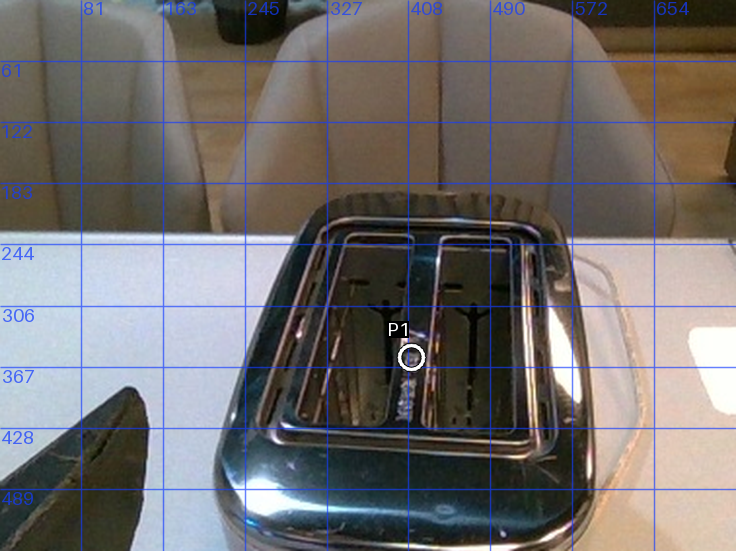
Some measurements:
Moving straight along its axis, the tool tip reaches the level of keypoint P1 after 19.8 cm.
